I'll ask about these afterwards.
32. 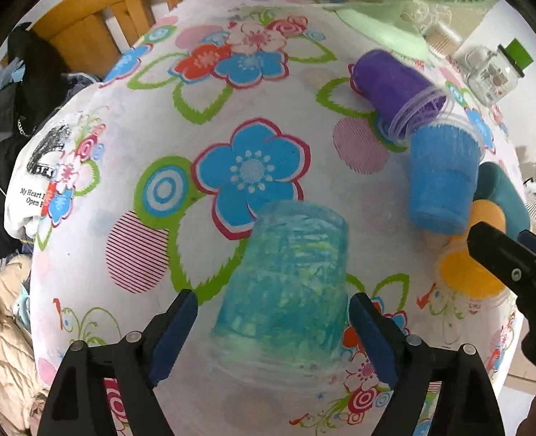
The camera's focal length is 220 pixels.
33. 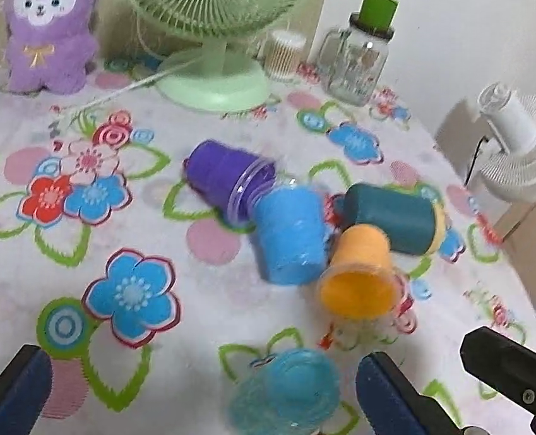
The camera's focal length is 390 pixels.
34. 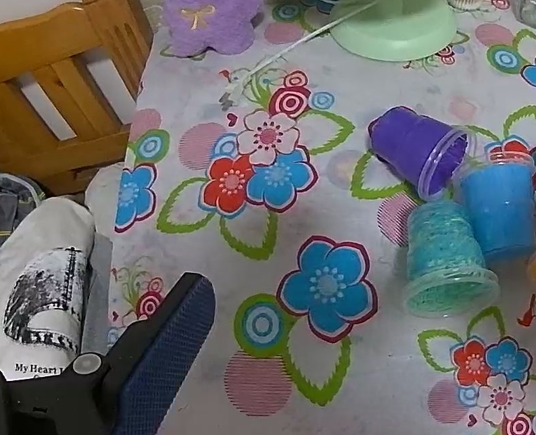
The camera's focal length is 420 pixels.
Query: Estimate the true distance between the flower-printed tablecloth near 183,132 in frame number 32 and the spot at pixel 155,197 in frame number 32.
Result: Approx. 5.7cm.
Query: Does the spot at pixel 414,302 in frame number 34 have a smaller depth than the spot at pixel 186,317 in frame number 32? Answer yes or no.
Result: No.
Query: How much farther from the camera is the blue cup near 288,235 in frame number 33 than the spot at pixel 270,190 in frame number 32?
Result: 18.2cm.
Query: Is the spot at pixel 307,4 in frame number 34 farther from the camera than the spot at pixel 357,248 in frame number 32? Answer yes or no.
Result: Yes.
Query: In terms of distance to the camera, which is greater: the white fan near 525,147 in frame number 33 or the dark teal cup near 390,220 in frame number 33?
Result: The white fan.
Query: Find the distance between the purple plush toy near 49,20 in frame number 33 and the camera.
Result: Approx. 40.4cm.
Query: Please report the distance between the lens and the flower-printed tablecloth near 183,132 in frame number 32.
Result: Approx. 16.3cm.
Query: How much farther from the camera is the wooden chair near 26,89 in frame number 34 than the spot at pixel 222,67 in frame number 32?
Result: 49.1cm.
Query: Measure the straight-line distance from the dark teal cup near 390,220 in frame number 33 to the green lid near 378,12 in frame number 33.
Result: Approx. 33.1cm.
